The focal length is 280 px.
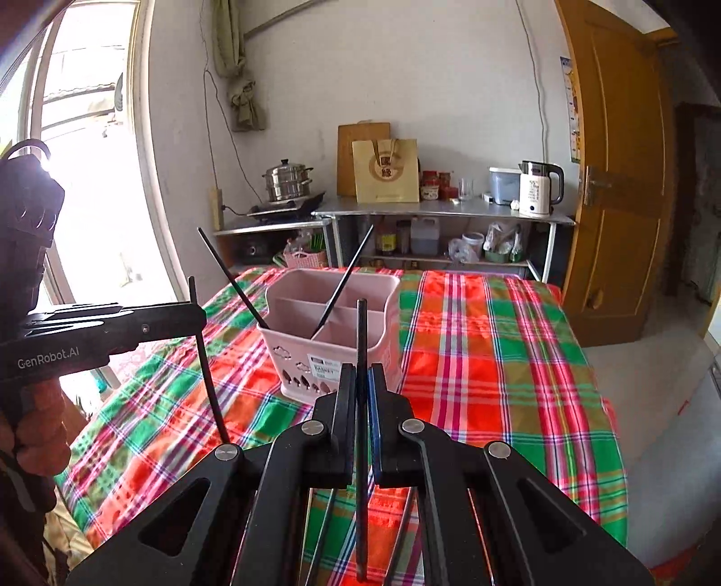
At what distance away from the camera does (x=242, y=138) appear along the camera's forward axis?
144.2 cm

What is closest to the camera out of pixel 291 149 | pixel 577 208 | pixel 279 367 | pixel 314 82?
pixel 279 367

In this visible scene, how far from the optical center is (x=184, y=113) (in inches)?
38.97

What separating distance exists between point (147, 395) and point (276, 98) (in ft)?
5.789

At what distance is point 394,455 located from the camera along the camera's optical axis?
0.231 feet

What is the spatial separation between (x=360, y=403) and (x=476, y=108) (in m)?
1.621

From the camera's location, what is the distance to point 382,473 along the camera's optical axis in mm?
66

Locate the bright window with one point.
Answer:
(90,189)

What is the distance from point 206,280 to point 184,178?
0.594 metres

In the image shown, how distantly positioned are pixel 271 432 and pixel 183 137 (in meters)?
1.503

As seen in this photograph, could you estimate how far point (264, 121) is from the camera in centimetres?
144.1

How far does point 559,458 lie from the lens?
0.203 meters

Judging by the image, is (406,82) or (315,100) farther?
(315,100)

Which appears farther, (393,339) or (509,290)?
(509,290)

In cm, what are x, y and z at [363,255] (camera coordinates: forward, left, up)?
(158.7, -2.9, 27.2)

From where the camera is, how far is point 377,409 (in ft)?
0.287

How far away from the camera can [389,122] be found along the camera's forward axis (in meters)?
1.285

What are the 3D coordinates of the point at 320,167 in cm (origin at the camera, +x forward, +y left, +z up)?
(154.1, 23.3, 82.6)
